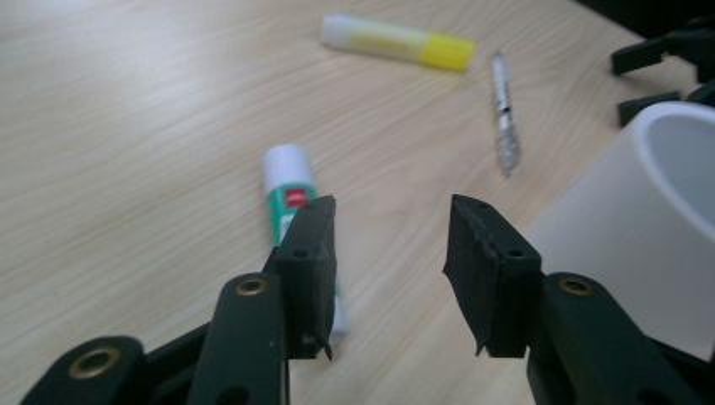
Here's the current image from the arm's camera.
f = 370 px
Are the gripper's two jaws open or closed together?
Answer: The jaws are open, with a gap between them.
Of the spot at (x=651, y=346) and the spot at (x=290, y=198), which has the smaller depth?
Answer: spot at (x=651, y=346)
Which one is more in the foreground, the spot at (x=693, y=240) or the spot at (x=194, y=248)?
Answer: spot at (x=693, y=240)
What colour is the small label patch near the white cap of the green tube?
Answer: The small label patch is red with pale markings on it.
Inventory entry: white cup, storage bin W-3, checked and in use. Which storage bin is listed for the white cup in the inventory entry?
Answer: Bin W-3
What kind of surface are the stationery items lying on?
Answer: A light wood-grain tabletop
